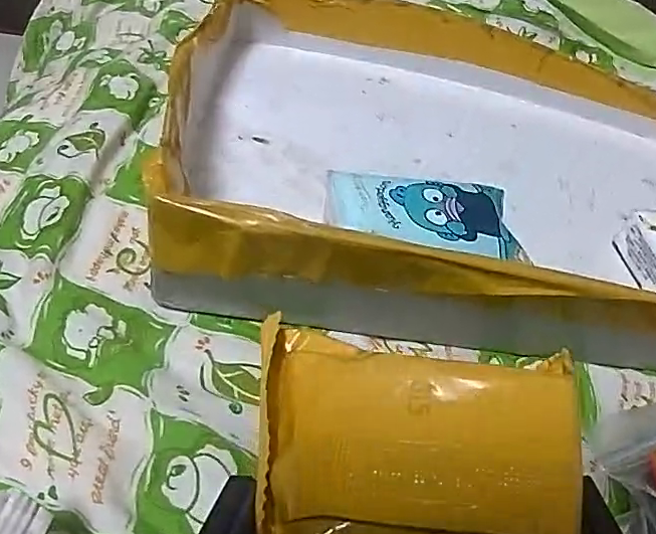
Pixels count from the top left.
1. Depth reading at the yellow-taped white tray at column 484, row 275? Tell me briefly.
Somewhere near 17.1 cm.
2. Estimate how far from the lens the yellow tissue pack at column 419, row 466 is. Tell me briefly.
9.6 cm from the camera.
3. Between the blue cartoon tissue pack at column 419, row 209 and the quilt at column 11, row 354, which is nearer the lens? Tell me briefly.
The quilt sits closer.
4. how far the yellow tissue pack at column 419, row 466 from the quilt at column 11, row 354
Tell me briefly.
That's roughly 12.7 cm.
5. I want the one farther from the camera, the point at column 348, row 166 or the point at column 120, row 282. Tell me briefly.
My answer is the point at column 348, row 166.
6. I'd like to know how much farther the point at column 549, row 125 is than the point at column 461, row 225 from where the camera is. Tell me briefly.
That's about 11.7 cm.
